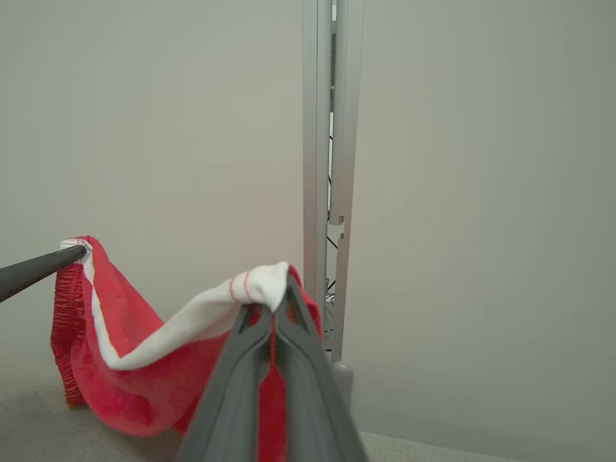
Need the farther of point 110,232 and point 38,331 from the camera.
Point 38,331.
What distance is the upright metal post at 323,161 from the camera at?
About 45.7 cm.
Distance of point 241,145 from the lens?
About 47.2 cm.
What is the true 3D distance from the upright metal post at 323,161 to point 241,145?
About 12.4 cm.
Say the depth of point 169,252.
About 54.3 cm.
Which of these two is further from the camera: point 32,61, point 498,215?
Point 32,61.
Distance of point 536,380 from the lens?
About 46.5 cm.
